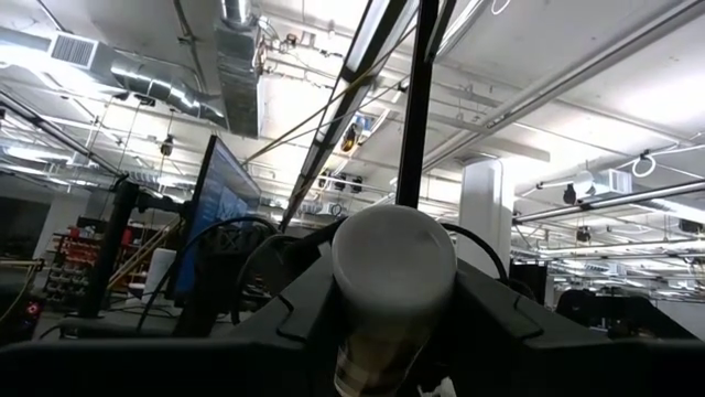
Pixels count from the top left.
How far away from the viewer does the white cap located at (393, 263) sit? Roughly 0.08 m
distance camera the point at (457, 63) Roughly 2.99 m
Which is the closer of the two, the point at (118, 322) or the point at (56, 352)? The point at (56, 352)
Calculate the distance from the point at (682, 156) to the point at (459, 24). Roughly 2.90 m
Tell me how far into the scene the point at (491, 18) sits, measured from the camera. Roughly 2.49 m
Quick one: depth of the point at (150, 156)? Roughly 5.15 m
